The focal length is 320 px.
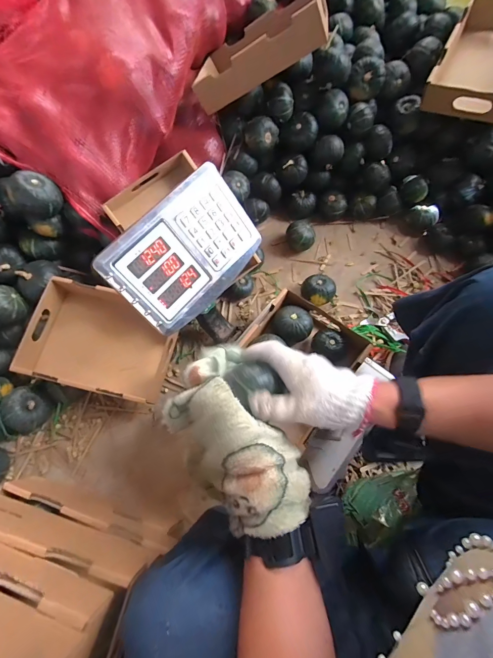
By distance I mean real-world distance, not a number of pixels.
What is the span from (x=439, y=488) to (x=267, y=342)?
12.52 inches

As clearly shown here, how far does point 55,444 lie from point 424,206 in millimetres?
1101

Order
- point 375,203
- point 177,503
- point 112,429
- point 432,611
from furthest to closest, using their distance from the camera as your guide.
point 375,203
point 112,429
point 177,503
point 432,611

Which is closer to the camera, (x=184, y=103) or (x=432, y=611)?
(x=432, y=611)

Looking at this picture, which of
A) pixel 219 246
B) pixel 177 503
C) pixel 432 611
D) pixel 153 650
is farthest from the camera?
pixel 177 503

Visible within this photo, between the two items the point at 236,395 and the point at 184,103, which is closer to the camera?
the point at 236,395

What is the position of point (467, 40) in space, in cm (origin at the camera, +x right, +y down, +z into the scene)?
(53.9, -70.4, 77.4)

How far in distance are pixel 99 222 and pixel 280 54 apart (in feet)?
1.720

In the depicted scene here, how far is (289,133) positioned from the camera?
787mm

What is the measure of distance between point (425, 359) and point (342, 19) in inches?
35.07

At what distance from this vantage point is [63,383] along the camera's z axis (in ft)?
2.128

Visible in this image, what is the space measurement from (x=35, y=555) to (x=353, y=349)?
1.925 feet

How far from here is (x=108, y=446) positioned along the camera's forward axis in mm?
730

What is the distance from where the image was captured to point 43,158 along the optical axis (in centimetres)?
69.3

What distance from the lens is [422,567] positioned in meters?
0.346

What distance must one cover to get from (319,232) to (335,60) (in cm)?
38.2

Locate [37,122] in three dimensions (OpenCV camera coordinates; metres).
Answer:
(-0.446, -0.440, 0.677)

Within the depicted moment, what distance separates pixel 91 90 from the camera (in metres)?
0.681

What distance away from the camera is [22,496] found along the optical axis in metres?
0.503

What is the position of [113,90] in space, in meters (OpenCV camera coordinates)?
(-0.283, -0.508, 0.677)

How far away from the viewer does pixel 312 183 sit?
88.1cm

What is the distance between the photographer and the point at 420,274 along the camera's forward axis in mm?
859

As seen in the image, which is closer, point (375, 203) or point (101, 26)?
point (101, 26)
